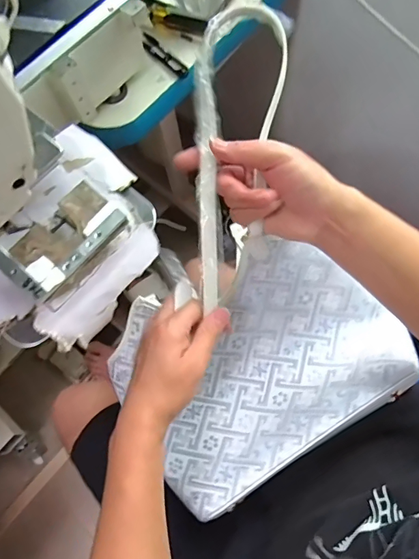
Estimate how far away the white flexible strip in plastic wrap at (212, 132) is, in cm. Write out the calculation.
Edges: (218, 13), (216, 308)
Physical span ≈ 28.0 cm
Span in the image = √((218 - 216)² + (308 - 13)²) = 295 px
Focal length ≈ 420 px
Depth = focal length × physical span / span in the image = 420 × 28.0 / 295 = 39.9 cm
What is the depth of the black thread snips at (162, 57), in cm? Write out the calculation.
Edges: (142, 35), (187, 75)
Physical span ≈ 8.3 cm
Span in the image = √((187 - 142)² + (75 - 35)²) = 60 px
Depth = focal length × physical span / span in the image = 420 × 8.3 / 60 = 58.1 cm
